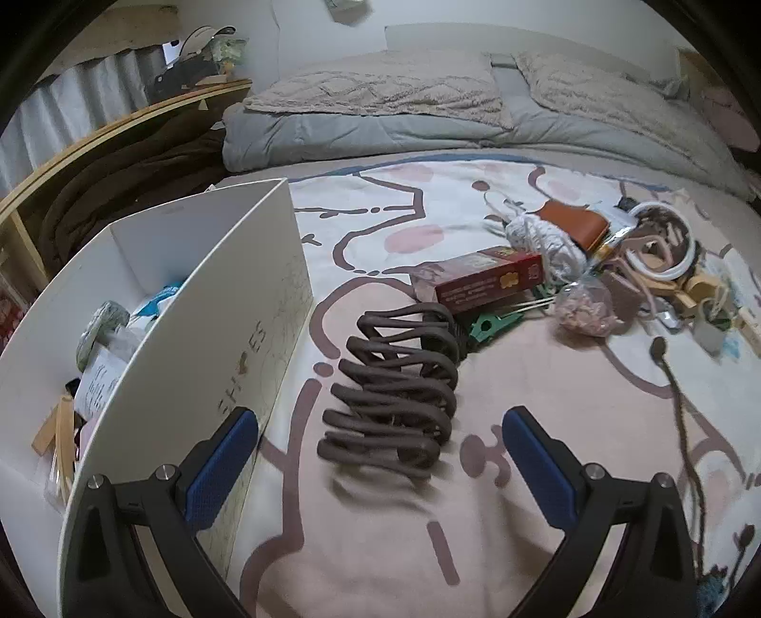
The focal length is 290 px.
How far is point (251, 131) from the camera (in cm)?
57.6
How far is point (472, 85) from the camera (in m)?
0.53
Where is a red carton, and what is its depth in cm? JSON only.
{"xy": [474, 280], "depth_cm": 17.7}
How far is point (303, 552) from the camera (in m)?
0.11
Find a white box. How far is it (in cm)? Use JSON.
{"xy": [223, 344], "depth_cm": 13.1}
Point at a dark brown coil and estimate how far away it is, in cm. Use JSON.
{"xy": [395, 426], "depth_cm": 13.2}
